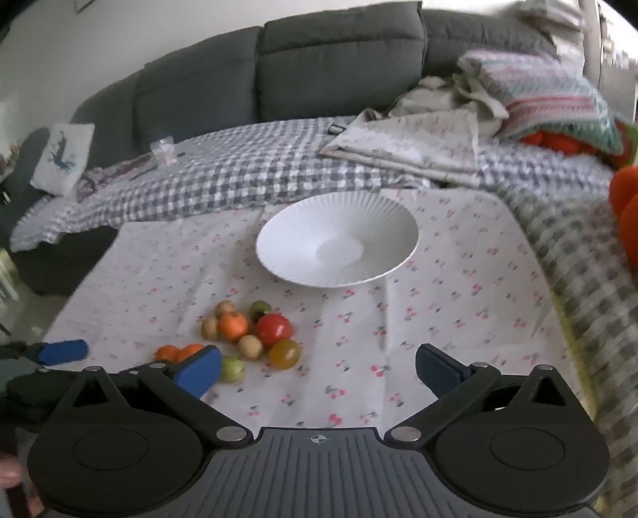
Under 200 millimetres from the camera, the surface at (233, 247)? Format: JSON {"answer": false}
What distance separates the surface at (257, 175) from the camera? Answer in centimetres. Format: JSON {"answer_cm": 55.9}
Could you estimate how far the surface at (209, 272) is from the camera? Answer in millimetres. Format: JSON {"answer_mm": 430}
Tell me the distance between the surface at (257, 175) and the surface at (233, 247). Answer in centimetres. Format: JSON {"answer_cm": 17.8}
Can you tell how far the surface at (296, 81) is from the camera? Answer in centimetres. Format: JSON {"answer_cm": 85.5}
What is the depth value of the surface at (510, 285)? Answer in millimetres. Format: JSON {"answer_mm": 301}
